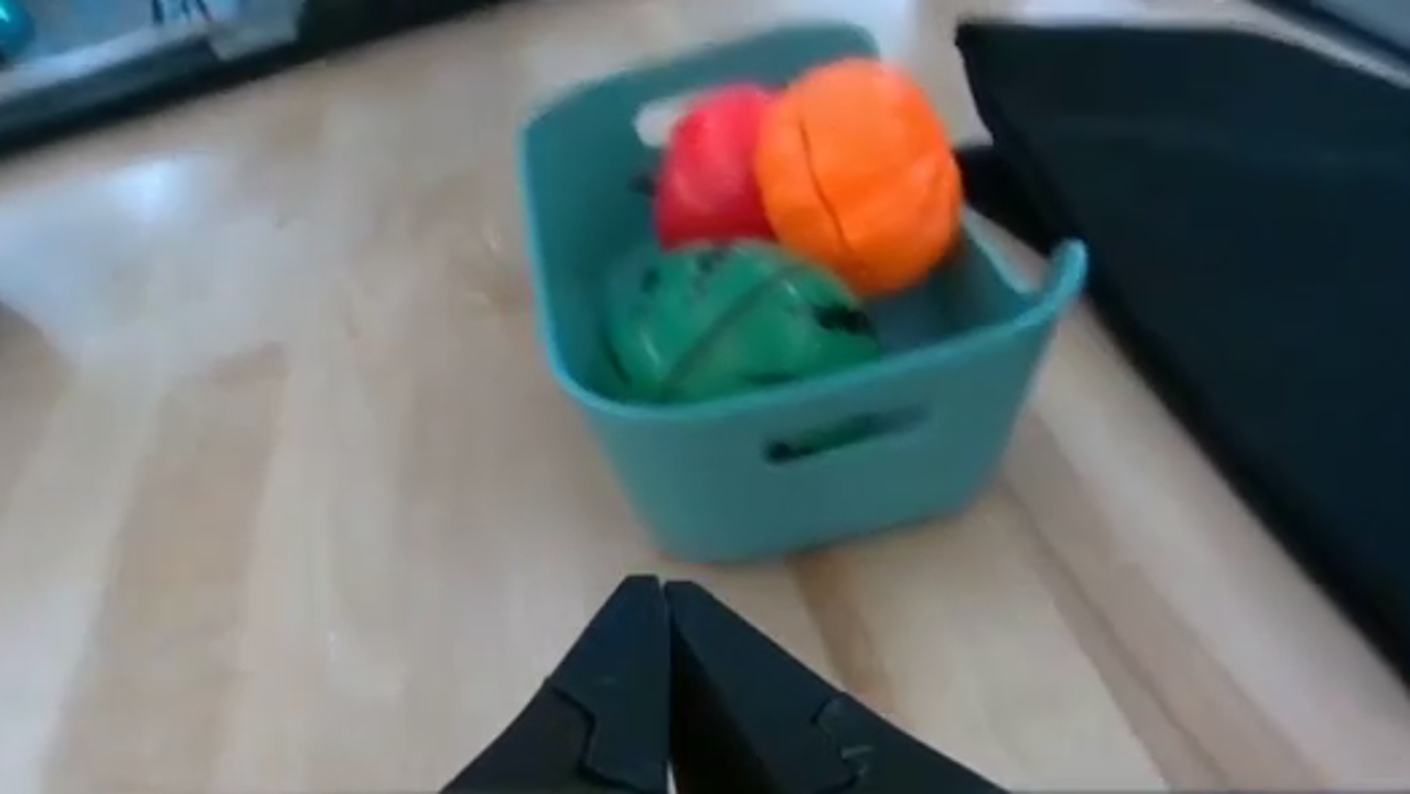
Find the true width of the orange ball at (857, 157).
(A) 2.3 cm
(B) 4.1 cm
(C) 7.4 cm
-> (B) 4.1 cm
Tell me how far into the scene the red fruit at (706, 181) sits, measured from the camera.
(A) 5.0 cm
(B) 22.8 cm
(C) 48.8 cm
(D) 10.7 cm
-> (B) 22.8 cm
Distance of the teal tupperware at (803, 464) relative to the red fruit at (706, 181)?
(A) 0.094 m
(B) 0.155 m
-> (A) 0.094 m
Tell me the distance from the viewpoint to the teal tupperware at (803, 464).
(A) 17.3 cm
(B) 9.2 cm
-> (A) 17.3 cm
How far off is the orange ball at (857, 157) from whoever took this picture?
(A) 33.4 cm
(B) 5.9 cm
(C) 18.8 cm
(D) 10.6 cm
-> (C) 18.8 cm
